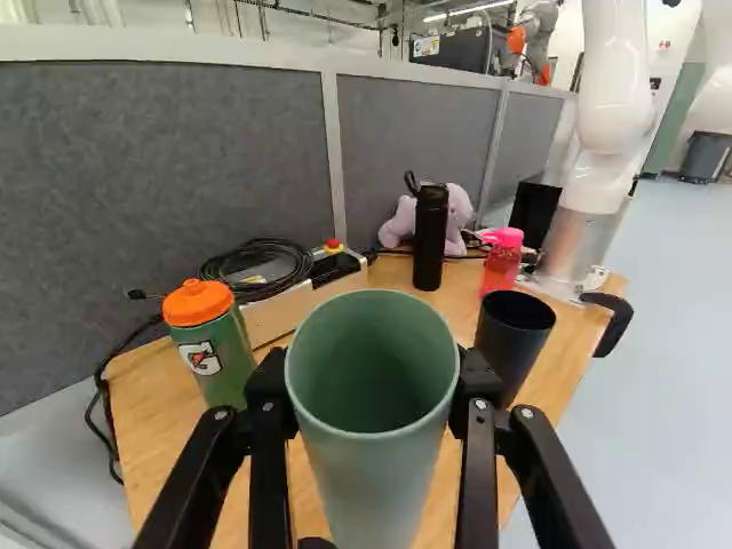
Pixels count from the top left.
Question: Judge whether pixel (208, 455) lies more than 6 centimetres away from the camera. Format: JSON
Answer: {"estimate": true}

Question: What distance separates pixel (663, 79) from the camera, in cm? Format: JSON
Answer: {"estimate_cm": 440.1}

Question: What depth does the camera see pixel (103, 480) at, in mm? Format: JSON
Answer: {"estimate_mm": 569}

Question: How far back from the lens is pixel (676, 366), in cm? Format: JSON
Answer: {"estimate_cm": 135.0}

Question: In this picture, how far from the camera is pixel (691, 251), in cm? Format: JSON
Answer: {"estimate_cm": 254.3}

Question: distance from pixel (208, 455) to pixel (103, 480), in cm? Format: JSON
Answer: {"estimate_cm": 79.3}

